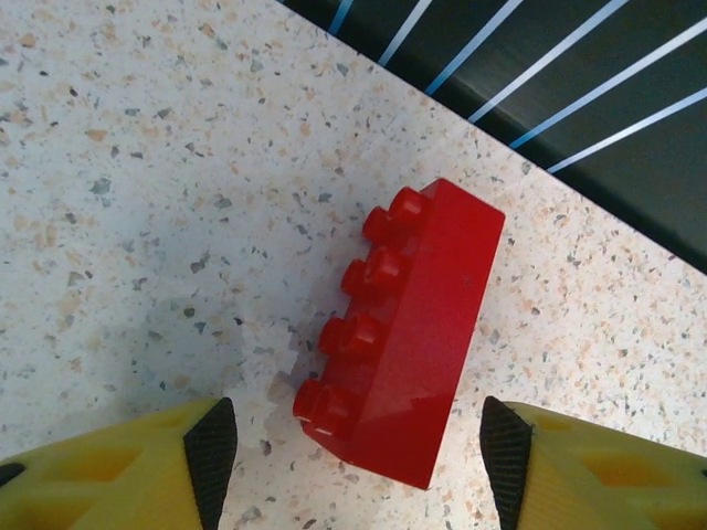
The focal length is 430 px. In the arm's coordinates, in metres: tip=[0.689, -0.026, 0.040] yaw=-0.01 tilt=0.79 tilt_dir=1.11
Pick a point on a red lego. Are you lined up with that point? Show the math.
Red lego: pixel (409, 332)
Spot straight below the gripper: (359, 422)
Error right in the picture ≈ 0.009 m
Error up in the picture ≈ 0.020 m
Picture right, in the arm's axes = (cos(yaw), sin(yaw)) = (cos(-0.01), sin(-0.01)) = (1.000, -0.010)
Picture up, in the arm's axes = (-sin(yaw), cos(yaw)) = (0.010, 1.000)
Move = error right × picture right + error up × picture up = 0.009 × (1.000, -0.010) + 0.020 × (0.010, 1.000) = (0.009, 0.020) m
New position = tip + move = (0.689, -0.026) + (0.009, 0.020) = (0.698, -0.006) m
Distance to move = √(0.009² + 0.020²) = 0.022 m
Lined up (within 0.02 m)? 0.022 ≥ 0.02, so no
